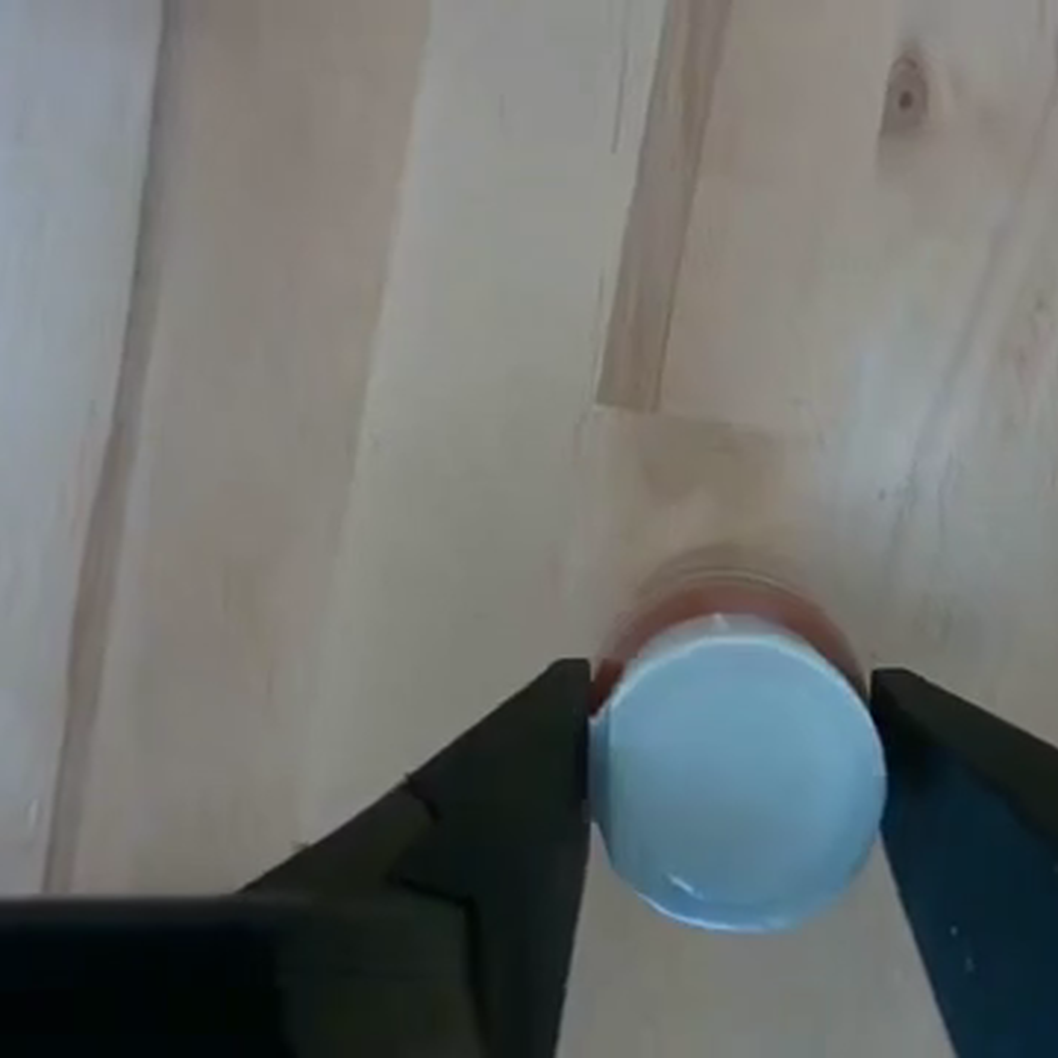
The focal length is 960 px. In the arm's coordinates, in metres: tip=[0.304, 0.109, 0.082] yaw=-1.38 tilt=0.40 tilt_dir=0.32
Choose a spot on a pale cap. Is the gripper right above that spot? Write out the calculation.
Pale cap: pixel (733, 786)
Where the gripper would land: (734, 704)
Offset right in the image ≈ -0.001 m
Offset up in the image ≈ -0.004 m
Image right, in the arm's axes = (cos(yaw), sin(yaw)) = (cos(-1.38), sin(-1.38)) = (0.190, -0.982)
Image up, in the arm's axes = (-sin(yaw), cos(yaw)) = (0.982, 0.190)
Move = offset right × image right + offset up × image up = -0.001 × (0.190, -0.982) + (-0.004) × (0.982, 0.190) = (-0.004, 0.000) m
Goal = tip + move = (0.304, 0.109) + (-0.004, 0.000) = (0.300, 0.109) m
Distance to move = √((-0.004)² + 0.000²) = 0.004 m
Lined up (within 0.02 m)? 0.004 < 0.02, so yes
